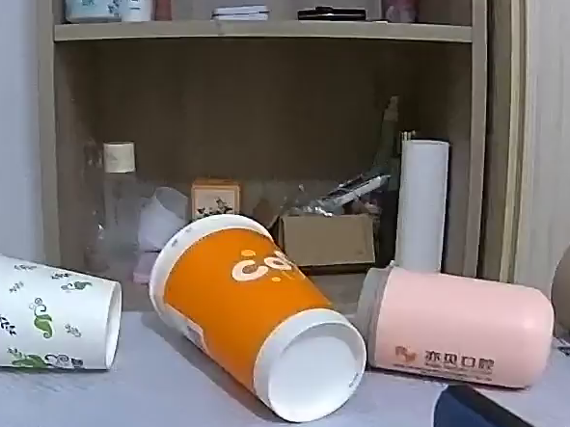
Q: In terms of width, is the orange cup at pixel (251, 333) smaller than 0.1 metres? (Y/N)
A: Y
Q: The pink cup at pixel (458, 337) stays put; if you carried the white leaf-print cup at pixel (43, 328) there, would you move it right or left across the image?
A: right
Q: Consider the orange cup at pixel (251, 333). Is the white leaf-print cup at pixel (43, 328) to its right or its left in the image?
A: left
